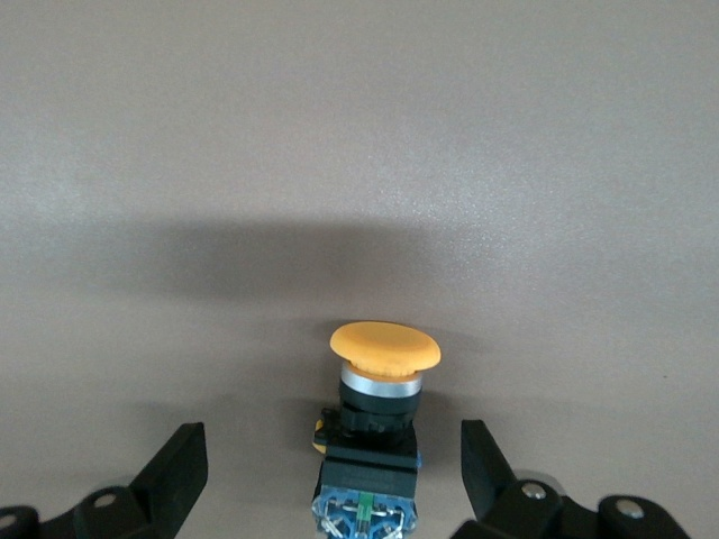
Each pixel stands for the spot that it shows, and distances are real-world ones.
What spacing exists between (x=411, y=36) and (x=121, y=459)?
207mm

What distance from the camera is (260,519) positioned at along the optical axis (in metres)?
0.182

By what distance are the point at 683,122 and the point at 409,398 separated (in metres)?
0.147

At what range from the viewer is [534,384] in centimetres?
17.5

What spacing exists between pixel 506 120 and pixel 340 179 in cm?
6.7

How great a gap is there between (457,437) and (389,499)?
0.043 metres

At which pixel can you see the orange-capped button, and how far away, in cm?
(385, 346), 15.7 cm

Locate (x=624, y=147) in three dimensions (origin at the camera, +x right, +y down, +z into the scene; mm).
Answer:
(101, -48, 166)

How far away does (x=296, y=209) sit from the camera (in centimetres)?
17.0

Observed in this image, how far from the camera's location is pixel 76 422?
179 millimetres

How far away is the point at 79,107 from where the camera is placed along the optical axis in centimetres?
16.8

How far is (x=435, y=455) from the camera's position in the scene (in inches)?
7.05

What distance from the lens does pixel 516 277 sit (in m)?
0.171

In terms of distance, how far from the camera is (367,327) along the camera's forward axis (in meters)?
0.169

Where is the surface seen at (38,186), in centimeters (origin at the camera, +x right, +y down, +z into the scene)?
(-12.9, -3.4, 17.1)
